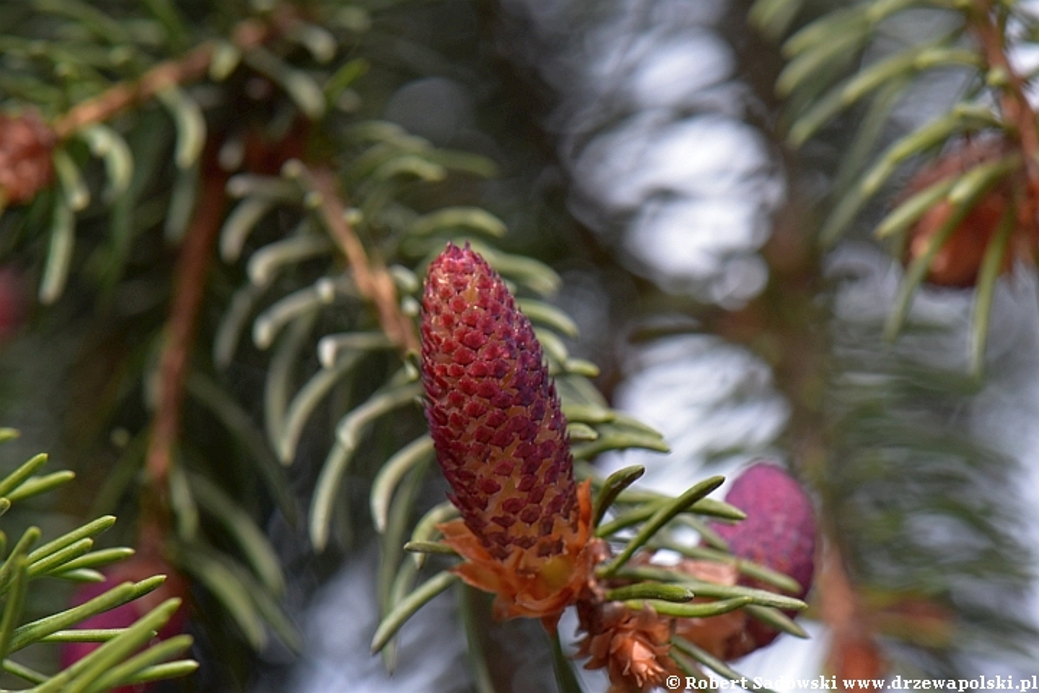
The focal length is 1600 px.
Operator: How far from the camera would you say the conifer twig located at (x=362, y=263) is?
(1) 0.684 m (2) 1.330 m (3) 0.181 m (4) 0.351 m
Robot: (3) 0.181 m
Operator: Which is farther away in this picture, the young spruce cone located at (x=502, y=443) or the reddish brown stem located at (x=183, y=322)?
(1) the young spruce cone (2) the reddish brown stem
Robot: (2) the reddish brown stem
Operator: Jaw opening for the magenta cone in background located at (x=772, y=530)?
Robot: 0.010 m.
